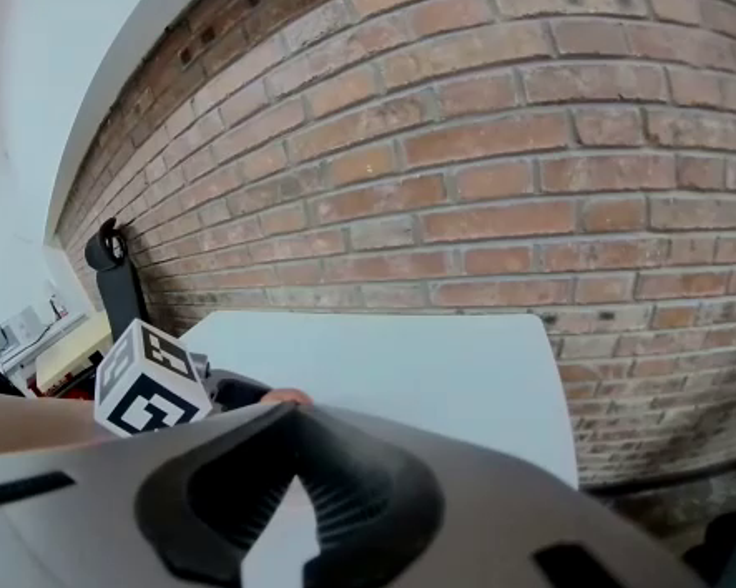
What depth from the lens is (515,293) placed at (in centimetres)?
39.5

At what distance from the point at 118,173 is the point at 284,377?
83.5cm

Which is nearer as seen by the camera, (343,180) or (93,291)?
(343,180)

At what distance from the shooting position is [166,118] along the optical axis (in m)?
0.38

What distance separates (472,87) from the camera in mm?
268

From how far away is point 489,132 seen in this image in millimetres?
293

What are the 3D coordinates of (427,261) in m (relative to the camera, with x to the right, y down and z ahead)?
(0.098, -0.052, 0.413)

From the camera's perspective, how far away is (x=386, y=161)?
1.148 ft

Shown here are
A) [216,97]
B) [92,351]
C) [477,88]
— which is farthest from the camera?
[92,351]

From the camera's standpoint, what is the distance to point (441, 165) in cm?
33.3

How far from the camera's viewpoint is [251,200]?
1.454 feet

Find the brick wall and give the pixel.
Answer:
(530,143)

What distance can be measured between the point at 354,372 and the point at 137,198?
0.81m

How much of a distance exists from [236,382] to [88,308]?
2501 millimetres

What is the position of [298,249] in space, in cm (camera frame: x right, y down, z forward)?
(-13.5, -8.7, 47.3)

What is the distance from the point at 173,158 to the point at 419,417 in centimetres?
71.0

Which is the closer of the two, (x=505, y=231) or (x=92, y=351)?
(x=505, y=231)

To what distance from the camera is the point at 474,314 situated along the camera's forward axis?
0.43 metres
